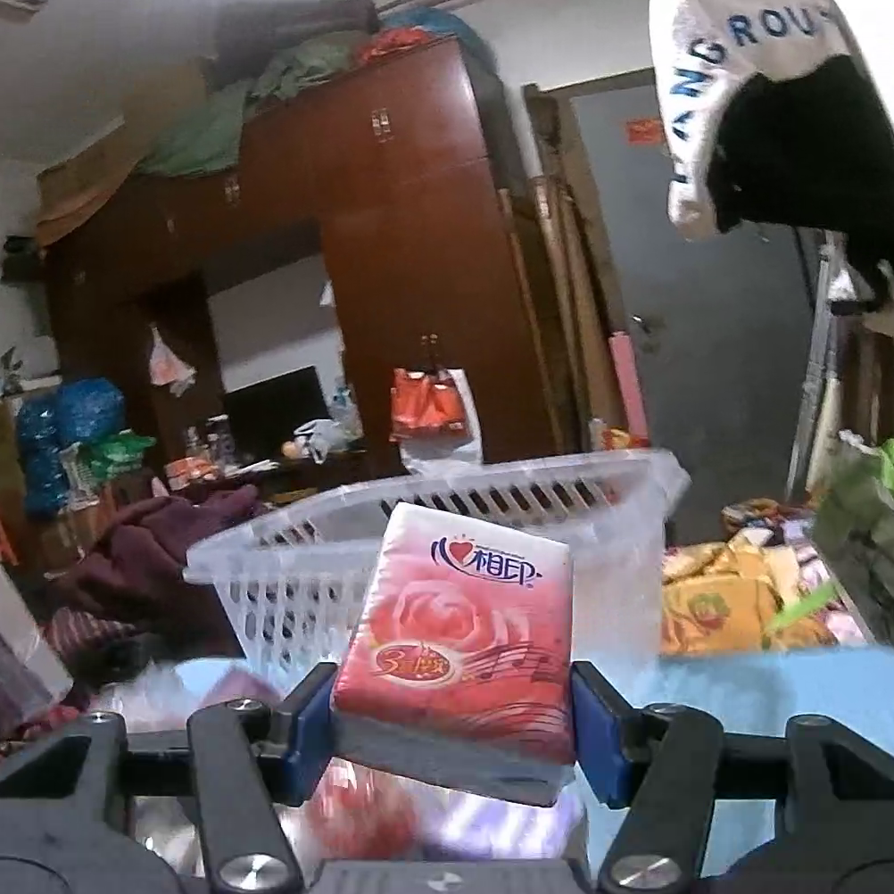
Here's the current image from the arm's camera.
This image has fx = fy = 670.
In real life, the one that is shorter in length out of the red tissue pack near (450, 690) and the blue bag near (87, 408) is the red tissue pack.
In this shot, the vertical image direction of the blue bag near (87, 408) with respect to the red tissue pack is up.
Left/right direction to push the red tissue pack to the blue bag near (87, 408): left.
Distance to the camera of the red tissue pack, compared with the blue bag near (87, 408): closer.
